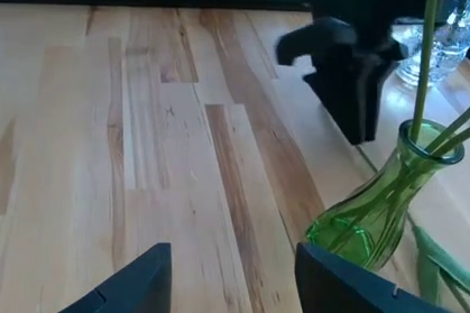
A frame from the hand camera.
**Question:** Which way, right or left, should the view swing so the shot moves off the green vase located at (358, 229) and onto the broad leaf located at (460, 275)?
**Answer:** right

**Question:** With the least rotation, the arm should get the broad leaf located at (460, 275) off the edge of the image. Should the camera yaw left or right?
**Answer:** left

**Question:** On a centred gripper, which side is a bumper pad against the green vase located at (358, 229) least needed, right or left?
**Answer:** left

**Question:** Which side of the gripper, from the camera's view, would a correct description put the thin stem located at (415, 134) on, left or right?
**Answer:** right

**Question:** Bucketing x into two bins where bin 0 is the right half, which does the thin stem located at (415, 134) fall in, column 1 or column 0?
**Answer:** column 0

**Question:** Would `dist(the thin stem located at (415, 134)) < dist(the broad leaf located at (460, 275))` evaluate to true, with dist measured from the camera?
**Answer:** yes

